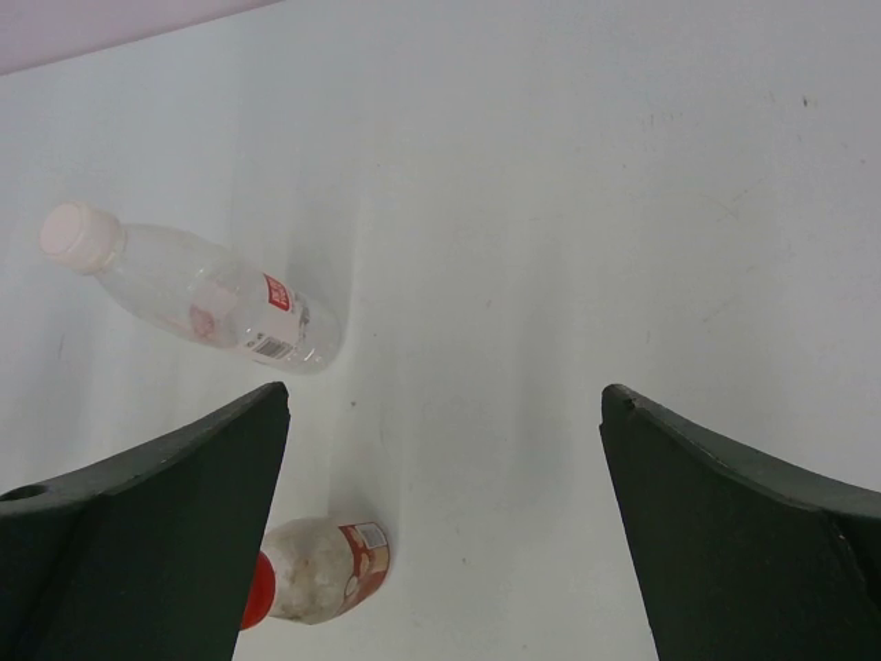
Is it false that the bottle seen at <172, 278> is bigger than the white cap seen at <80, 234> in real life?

no

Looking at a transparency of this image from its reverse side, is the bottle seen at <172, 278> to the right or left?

right

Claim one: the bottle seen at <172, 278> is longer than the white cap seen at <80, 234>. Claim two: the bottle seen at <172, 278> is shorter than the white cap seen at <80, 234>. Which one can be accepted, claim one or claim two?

claim one

